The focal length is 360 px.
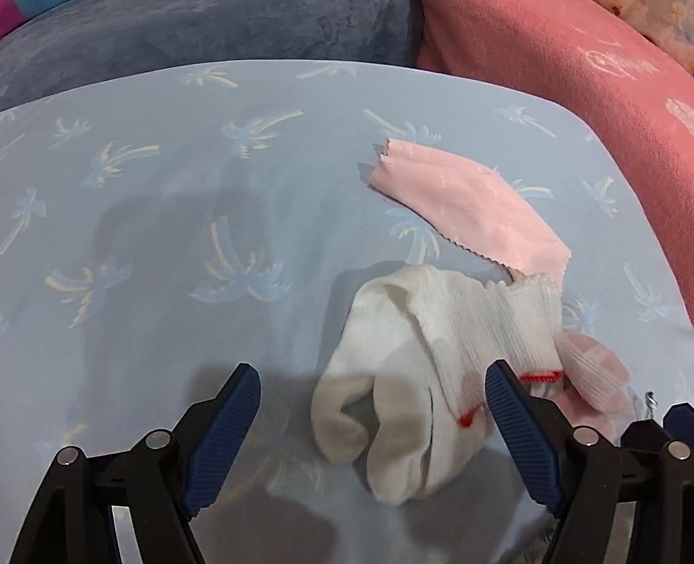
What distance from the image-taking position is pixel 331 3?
1.259ft

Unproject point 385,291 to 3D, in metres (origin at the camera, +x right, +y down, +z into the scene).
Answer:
(0.016, 0.004, 0.141)

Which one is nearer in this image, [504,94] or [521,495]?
[521,495]

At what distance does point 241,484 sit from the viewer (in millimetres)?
117

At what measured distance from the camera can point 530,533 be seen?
0.114m

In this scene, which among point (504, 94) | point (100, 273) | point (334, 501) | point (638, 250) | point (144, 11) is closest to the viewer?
point (334, 501)

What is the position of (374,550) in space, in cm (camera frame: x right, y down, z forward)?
(0.8, 10.5, 10.9)

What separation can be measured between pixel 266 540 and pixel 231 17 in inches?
19.41

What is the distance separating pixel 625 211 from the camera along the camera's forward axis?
0.214 metres

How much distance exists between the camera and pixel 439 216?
0.176 m

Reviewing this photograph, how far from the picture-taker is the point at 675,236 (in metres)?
0.248

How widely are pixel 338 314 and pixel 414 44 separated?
55.0cm

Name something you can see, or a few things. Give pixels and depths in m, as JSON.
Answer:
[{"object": "pale blue palm-print pillow", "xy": [135, 241], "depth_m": 0.157}, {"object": "pink cloth", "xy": [470, 206], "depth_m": 0.175}]

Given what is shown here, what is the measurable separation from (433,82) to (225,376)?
0.842ft

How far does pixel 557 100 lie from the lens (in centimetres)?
31.3

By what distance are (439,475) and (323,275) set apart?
10.0cm

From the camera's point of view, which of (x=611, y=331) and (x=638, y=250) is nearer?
(x=611, y=331)

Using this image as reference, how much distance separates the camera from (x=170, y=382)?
5.13 inches
